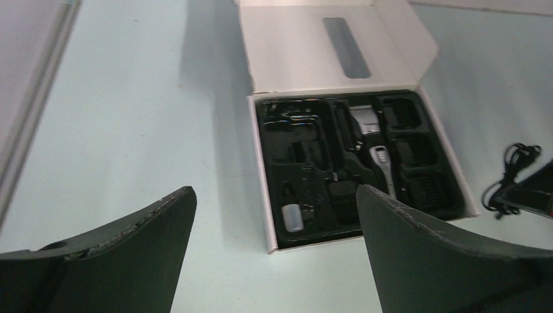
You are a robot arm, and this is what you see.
When the small white bottle near (291, 217) is spotted before the silver-and-black clipper during a straight side-to-side glance across the photo, toward which side, left or right, is the glance moving?
Answer:
right
Sweeping a sheet leftward across the whole view, which ends up covered last: the silver-and-black clipper or the small white bottle near (291, 217)?
Answer:
the small white bottle
